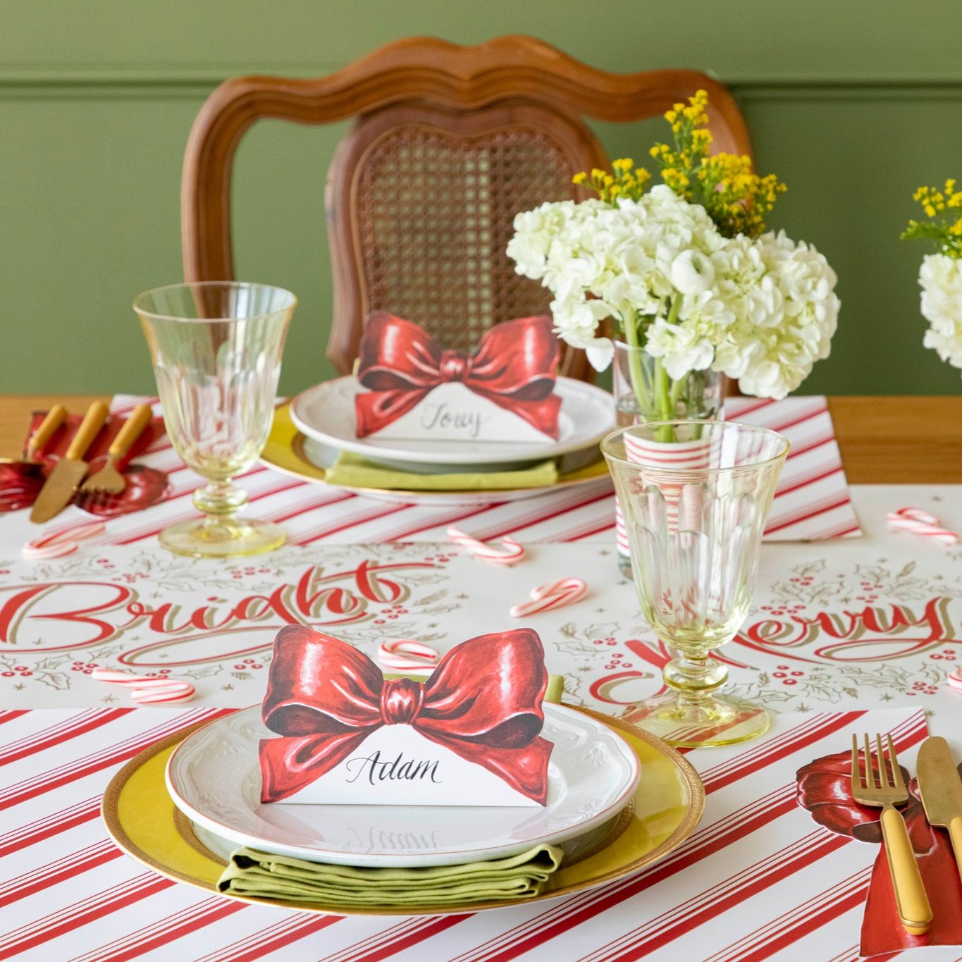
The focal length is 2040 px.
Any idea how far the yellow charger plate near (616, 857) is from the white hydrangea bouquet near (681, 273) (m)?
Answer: About 0.437 metres
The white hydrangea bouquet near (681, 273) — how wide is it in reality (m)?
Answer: About 0.210 metres
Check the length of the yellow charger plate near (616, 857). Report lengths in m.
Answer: About 0.295 metres
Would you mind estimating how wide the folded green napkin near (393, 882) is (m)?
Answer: About 0.162 metres
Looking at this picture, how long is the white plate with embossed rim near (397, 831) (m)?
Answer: About 0.232 metres
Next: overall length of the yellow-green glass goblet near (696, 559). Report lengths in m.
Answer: About 0.184 metres
